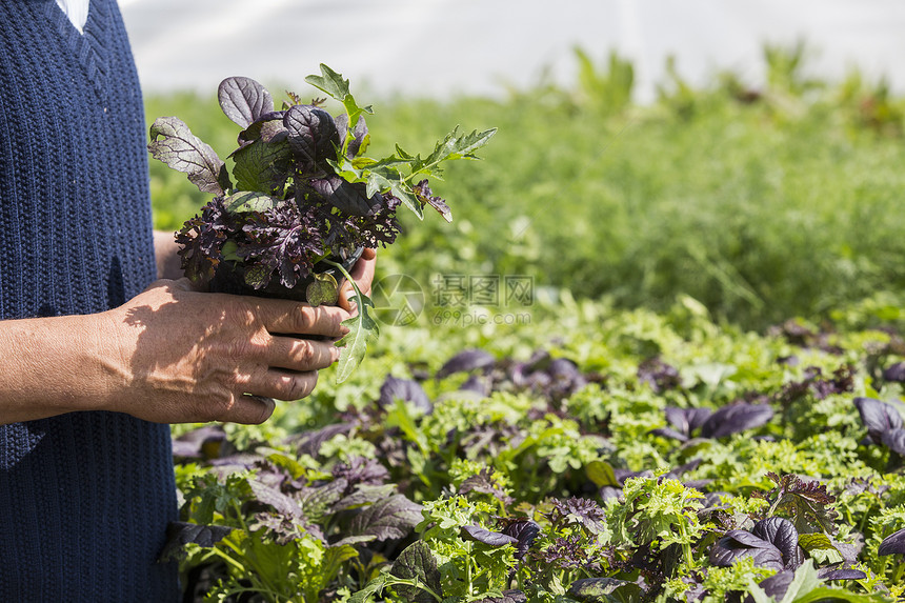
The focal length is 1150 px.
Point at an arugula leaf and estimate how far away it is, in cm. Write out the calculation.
Position in the image: (356, 332)
Endpoints: (347, 378), (354, 280)
Span in the image = √((354 - 347)² + (378 - 280)²) = 98 px
Actual span ≈ 7.4 cm
Distance = focal length × actual span / span in the image = 1150 × 7.4 / 98 = 86.8 cm
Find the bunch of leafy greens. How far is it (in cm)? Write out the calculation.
Position in the image: (297, 195)
Endpoints: (152, 154), (448, 207)
Span in the image = √((448 - 152)² + (207 - 154)²) = 301 px
Actual span ≈ 22.6 cm
Distance = focal length × actual span / span in the image = 1150 × 22.6 / 301 = 86.3 cm
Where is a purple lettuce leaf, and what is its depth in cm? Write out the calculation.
Position in the image: (279, 245)
Endpoints: (249, 284), (305, 214)
Span in the image = √((305 - 249)² + (284 - 214)²) = 90 px
Actual span ≈ 6.6 cm
Distance = focal length × actual span / span in the image = 1150 × 6.6 / 90 = 84.3 cm
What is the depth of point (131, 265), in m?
0.95
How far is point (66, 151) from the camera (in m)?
0.88
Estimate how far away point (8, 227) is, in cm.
86.9
